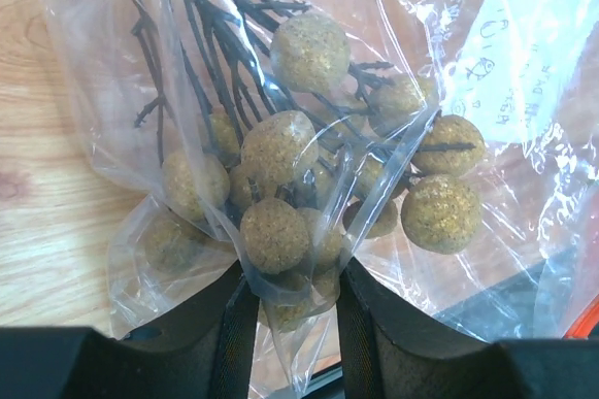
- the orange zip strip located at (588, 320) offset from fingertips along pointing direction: 3.7 centimeters
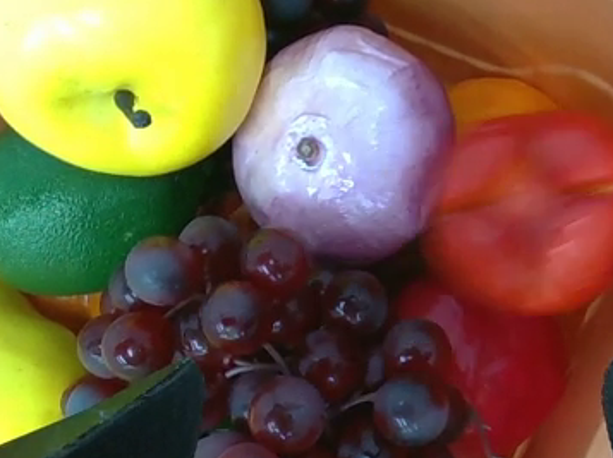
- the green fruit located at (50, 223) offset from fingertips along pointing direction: 7.8 centimeters
